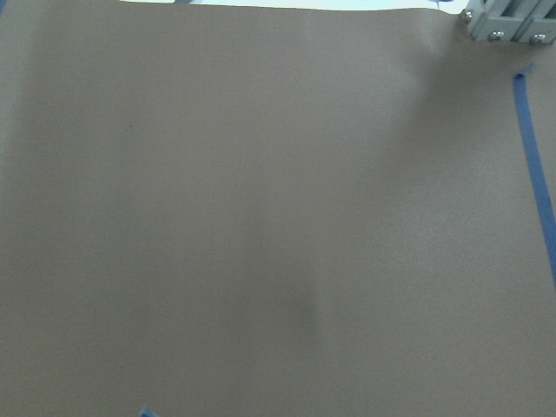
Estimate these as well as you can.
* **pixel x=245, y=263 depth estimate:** 10 in.
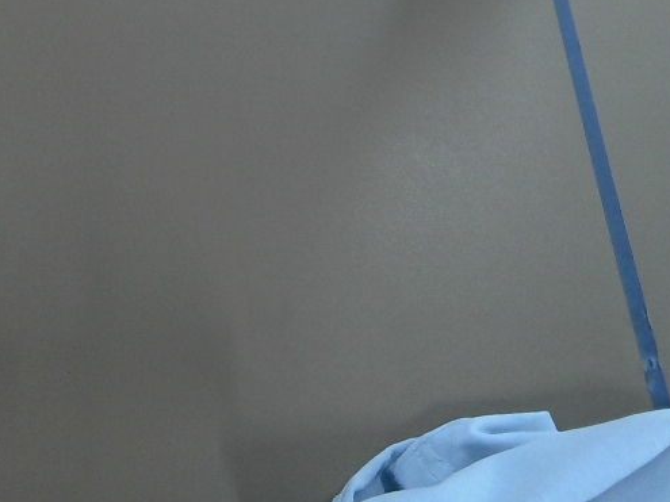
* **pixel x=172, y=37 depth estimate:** 12 in.
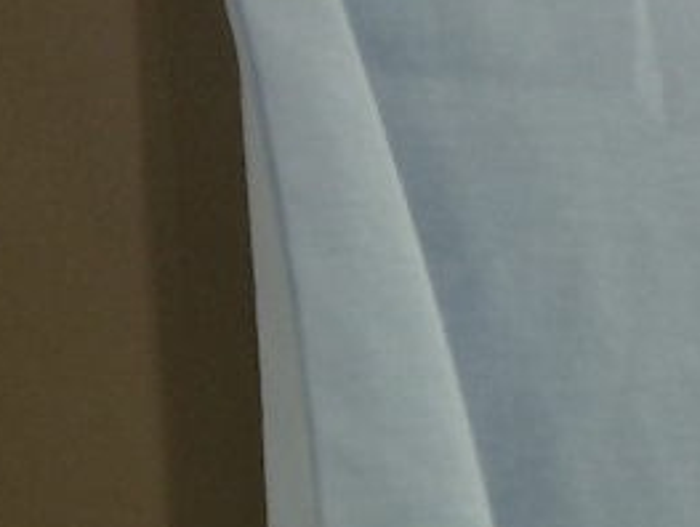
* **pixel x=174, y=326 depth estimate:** 7 in.
